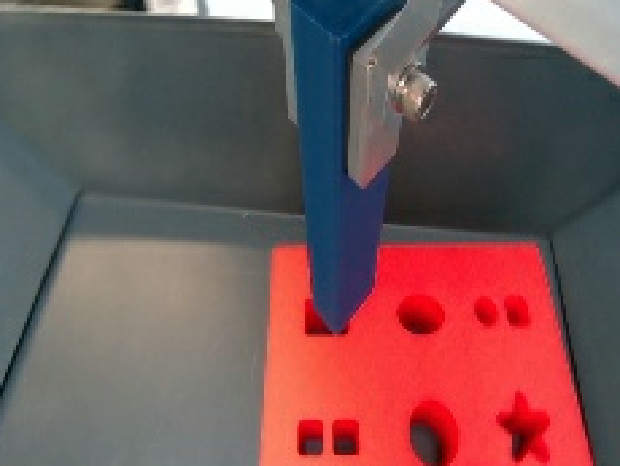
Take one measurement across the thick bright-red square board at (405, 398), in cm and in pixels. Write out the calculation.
Physical size: about 22.9 cm
Opposite edges: (265, 398), (575, 398)
Apparent size = 575 - 265 = 310 px
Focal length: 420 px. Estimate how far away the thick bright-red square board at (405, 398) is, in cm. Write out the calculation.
Distance from the camera = focal length * physical size / apparent size = 420 * 22.9 / 310 = 31.0 cm
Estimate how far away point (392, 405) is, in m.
0.307
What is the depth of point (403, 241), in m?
0.426
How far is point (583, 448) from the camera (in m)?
0.293
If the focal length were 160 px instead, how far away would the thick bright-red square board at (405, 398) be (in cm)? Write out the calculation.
Distance from the camera = focal length * physical size / apparent size = 160 * 22.9 / 310 = 11.8 cm
